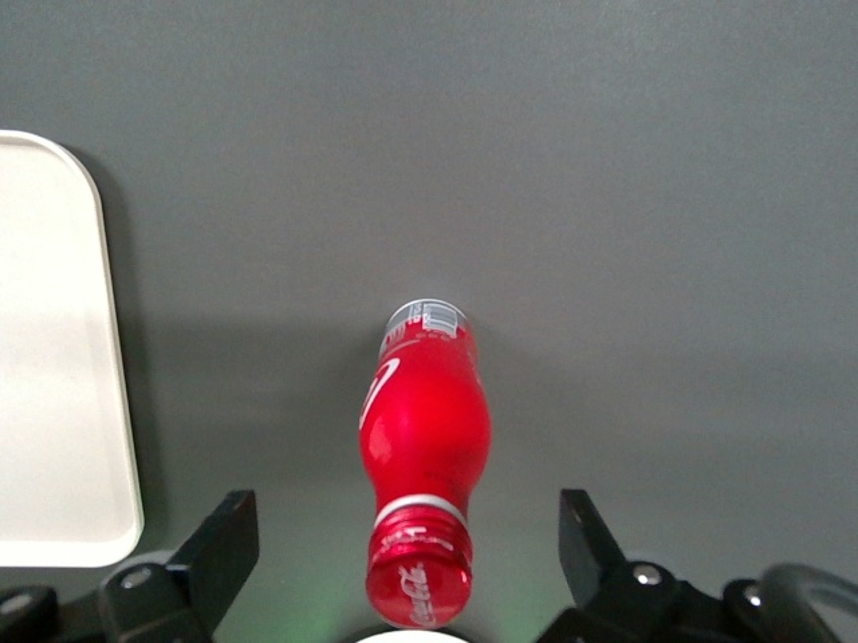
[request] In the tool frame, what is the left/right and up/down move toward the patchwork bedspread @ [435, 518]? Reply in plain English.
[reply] This photo doesn't show any patchwork bedspread.
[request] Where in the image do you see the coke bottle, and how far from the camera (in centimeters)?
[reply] [421, 456], 16.0 centimetres
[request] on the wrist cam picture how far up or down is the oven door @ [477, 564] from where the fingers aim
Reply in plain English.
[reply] I can't find the oven door in this picture.
